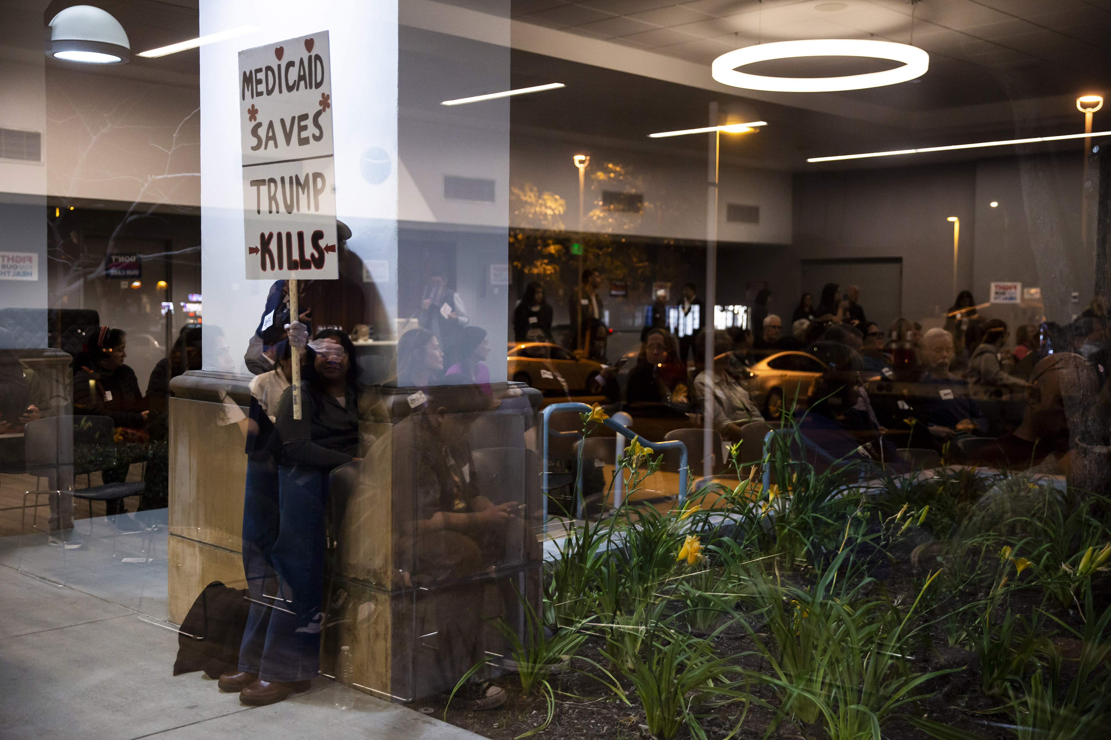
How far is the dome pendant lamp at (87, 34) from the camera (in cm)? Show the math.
Edge pixels: (45, 44), (129, 44)
Real size ≈ 36.4 cm
Size in the image = 129 − 45 = 84 px
Focal length ≈ 920 px
Depth = focal length × real size ÷ size in the image = 920 × 36.4 ÷ 84 = 398.7 cm
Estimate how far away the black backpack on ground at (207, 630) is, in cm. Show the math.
Edge pixels: (222, 583), (204, 672)
Real size ≈ 33.5 cm
Size in the image = √((222 − 204)² + (672 − 583)²) = 91 px
Depth = focal length × real size ÷ size in the image = 920 × 33.5 ÷ 91 = 338.7 cm
